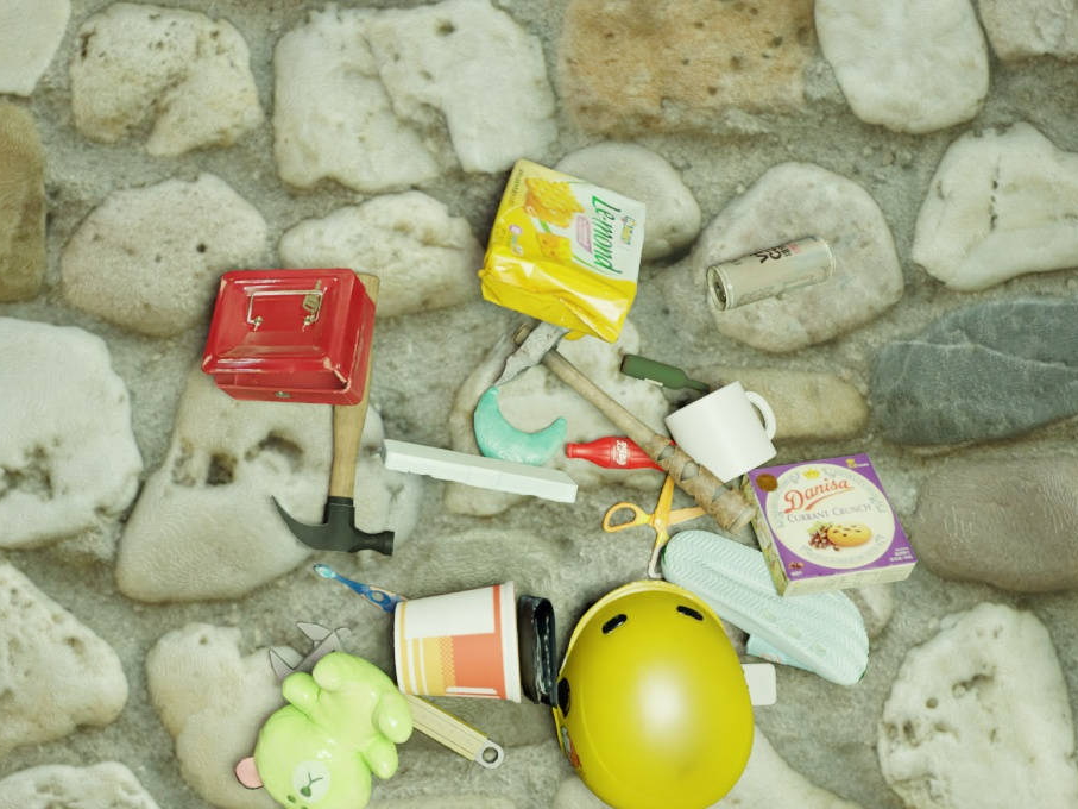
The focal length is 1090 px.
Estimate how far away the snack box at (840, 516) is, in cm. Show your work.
Opposite edges: (756, 538), (897, 517)
Real size across the line of sight: about 15.4 cm
Apparent size = sqrt((897 - 756)^2 + (538 - 517)^2) = 143 px
Distance from the camera = focal length * real size / apparent size = 1090 * 15.4 / 143 = 117.4 cm
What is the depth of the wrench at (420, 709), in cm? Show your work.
Opposite edges: (268, 650), (503, 752)
Real size across the line of sight: about 27.4 cm
Apparent size = sqrt((503 - 268)^2 + (752 - 650)^2) = 256 px
Distance from the camera = focal length * real size / apparent size = 1090 * 27.4 / 256 = 116.7 cm
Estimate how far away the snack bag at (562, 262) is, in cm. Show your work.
Opposite edges: (491, 229), (637, 282)
Real size across the line of sight: about 16.5 cm
Apparent size = sqrt((637 - 491)^2 + (282 - 229)^2) = 155 px
Distance from the camera = focal length * real size / apparent size = 1090 * 16.5 / 155 = 116.0 cm
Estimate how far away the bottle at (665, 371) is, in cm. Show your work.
Opposite edges: (621, 362), (711, 389)
Real size across the line of sight: about 10.6 cm
Apparent size = sqrt((711 - 621)^2 + (389 - 362)^2) = 94 px
Distance from the camera = focal length * real size / apparent size = 1090 * 10.6 / 94 = 122.9 cm
